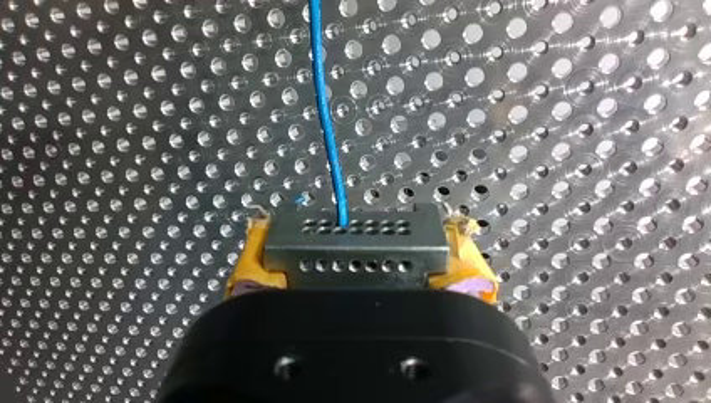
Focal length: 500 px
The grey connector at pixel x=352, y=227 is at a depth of 12.3 cm.
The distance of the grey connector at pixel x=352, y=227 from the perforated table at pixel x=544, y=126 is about 16.4 cm.
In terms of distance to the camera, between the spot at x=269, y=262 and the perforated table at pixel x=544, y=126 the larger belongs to the perforated table at pixel x=544, y=126.
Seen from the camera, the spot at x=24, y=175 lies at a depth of 35.6 cm.
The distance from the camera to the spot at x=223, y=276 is 34.1 cm.
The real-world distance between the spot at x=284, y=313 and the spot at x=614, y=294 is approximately 24.2 cm.
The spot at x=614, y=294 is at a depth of 27.1 cm.
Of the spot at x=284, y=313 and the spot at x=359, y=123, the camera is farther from the spot at x=359, y=123.
